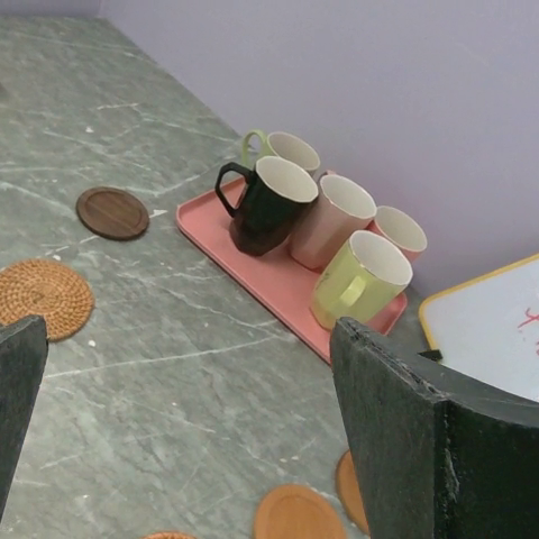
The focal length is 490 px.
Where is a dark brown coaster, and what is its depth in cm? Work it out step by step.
Position in the image: (112, 212)
Opposite edges: (76, 201), (147, 225)
Apparent size = sqrt((147 - 76)^2 + (225 - 201)^2) = 75 px
True size ≈ 8.9 cm
Distance from the camera = focal length * true size / apparent size = 490 * 8.9 / 75 = 58.1 cm
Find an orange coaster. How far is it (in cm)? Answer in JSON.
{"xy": [294, 515], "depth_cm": 42.7}
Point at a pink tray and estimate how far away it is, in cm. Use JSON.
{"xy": [279, 281], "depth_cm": 63.5}
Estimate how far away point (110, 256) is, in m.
0.557
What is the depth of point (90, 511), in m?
0.372
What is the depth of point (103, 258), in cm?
55.0
